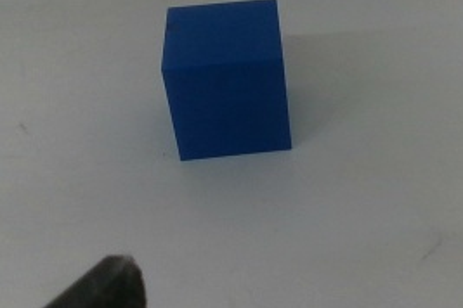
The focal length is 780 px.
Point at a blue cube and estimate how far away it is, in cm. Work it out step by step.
Location: (224, 56)
Endpoints: (216, 5), (231, 154)
Size in the image = √((231 - 216)² + (154 - 5)²) = 150 px
True size ≈ 6.9 cm
Depth = focal length × true size / size in the image = 780 × 6.9 / 150 = 35.9 cm
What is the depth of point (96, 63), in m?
0.423
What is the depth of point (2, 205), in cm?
33.7
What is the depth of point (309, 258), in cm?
30.3
